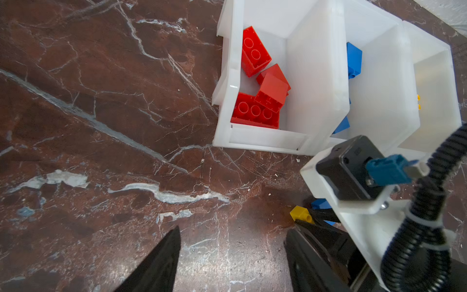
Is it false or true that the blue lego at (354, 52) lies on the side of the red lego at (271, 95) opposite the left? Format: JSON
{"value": "true"}
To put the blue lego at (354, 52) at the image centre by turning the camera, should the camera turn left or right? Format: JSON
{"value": "right"}
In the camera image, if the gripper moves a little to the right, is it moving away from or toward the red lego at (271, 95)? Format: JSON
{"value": "toward"}
